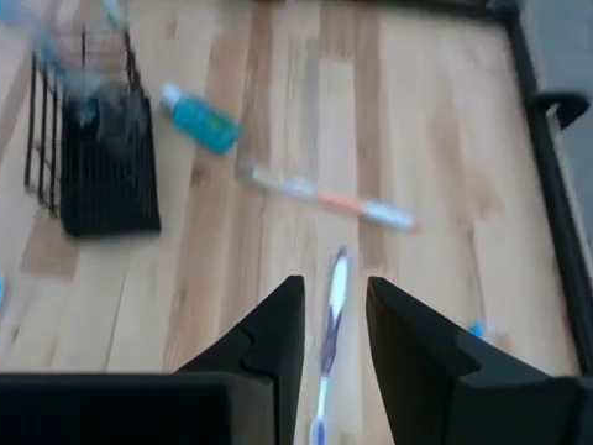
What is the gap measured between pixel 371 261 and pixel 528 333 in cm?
17.6

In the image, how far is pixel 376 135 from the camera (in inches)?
18.28

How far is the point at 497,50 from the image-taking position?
552 millimetres

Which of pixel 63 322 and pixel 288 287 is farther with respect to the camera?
pixel 63 322

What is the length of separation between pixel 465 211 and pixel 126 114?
0.35 metres

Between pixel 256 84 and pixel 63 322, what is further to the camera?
pixel 256 84

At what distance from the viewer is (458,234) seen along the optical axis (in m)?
0.43

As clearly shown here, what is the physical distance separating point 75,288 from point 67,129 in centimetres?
15.9

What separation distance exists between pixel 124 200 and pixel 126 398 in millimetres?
368

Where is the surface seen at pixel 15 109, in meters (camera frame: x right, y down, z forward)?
(-0.286, -0.115, 0.405)

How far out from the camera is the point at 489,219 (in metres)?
0.45

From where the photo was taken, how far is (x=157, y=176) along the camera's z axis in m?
0.40

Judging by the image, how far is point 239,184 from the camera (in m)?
0.41

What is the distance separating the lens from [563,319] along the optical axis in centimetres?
41.3

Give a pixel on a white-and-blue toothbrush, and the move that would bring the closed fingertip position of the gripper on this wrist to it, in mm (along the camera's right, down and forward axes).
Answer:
[334, 310], offset (25, 65, 269)

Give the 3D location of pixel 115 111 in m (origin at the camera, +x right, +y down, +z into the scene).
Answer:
(-0.147, -0.090, 0.323)

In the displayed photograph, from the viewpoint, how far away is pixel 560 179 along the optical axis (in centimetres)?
46.5

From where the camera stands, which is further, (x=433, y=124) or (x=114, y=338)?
(x=433, y=124)
